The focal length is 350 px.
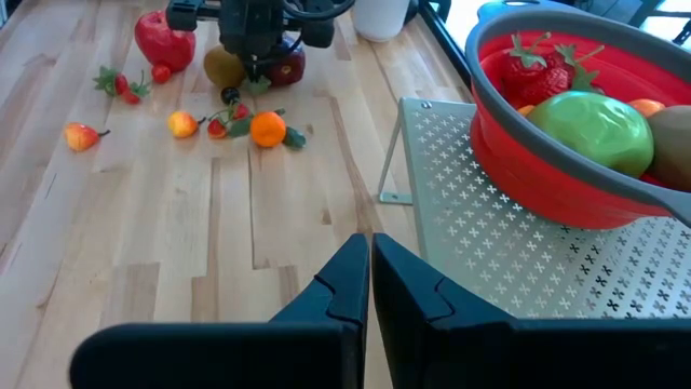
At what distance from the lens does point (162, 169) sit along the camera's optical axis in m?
0.408

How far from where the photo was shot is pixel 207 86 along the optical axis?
508 mm

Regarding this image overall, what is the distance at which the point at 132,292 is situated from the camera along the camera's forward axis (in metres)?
0.320

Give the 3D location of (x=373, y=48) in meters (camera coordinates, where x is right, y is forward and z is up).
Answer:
(0.055, 0.624, 0.260)

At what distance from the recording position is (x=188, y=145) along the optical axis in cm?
43.5

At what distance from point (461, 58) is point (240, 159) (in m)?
0.420

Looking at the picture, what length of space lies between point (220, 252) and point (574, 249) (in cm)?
30.4

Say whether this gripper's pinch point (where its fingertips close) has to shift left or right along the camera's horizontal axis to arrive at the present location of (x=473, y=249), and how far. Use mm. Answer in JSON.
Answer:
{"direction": "right", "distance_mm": 75}

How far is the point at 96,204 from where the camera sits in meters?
0.369

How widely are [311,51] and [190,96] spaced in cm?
21.8

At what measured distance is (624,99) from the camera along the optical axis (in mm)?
287

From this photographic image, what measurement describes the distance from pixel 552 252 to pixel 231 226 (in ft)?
0.962

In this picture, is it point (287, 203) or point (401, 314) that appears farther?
point (287, 203)

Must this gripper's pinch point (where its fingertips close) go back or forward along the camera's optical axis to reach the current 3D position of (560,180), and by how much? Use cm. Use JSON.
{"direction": "forward", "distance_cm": 8.6}

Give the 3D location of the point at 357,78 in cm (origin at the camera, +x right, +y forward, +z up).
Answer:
(2.5, 56.1, 18.5)

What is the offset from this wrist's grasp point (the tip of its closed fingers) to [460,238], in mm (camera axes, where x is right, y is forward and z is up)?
(68, 124, -11)

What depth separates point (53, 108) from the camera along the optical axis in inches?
17.57

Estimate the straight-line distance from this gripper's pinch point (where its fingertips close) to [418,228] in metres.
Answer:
0.140

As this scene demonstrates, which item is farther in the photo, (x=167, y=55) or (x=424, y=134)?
(x=167, y=55)

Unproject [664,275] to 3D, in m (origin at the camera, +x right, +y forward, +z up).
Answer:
(0.210, 0.226, -0.053)

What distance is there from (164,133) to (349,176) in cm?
23.9

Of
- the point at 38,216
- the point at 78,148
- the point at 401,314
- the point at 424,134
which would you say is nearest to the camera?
the point at 401,314

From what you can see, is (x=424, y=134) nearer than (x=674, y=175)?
No

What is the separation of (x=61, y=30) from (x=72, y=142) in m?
0.280

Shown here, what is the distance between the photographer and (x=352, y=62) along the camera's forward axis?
587mm

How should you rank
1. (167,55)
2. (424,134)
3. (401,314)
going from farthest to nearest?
(167,55) > (424,134) > (401,314)

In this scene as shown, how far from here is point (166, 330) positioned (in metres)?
0.035
